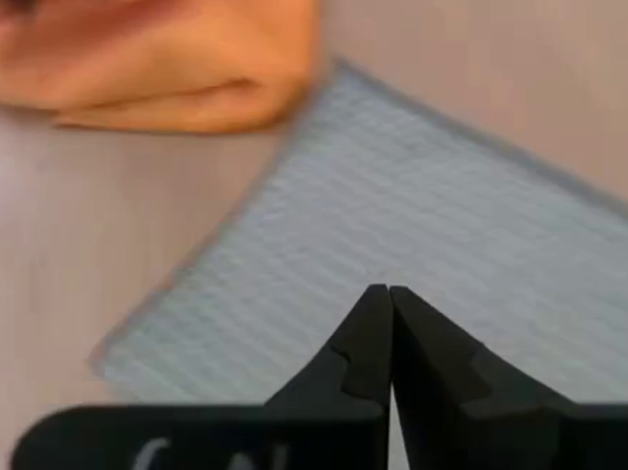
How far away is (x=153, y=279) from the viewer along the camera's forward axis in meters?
0.206

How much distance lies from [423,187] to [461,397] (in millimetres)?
138

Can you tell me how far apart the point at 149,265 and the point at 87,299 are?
0.031 metres

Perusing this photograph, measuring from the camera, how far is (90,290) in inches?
8.33

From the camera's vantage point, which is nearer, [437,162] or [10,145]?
[437,162]

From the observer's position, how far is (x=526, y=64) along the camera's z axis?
0.198 m

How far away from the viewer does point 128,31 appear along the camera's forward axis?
0.735 ft

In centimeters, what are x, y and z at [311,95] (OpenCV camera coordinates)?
(-0.1, -6.7, 21.9)

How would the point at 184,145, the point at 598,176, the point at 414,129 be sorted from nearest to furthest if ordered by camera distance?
the point at 598,176 → the point at 414,129 → the point at 184,145

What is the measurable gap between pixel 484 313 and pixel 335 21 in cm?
16.1

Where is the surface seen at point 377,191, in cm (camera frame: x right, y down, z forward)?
(2.8, -1.9, 19.4)

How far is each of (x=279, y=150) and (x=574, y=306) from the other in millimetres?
139

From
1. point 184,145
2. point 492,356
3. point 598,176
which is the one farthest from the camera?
point 184,145

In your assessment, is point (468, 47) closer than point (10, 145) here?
Yes

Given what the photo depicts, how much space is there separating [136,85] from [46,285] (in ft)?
0.332

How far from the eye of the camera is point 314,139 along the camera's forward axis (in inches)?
8.28

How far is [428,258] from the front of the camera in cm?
17.9

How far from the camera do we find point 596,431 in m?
0.034

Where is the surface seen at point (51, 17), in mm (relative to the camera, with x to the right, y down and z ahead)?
(-126, -105, 231)

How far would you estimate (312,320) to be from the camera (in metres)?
0.183

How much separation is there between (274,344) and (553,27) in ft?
0.619

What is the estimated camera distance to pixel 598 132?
0.179 m

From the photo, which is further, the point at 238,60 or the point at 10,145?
the point at 10,145
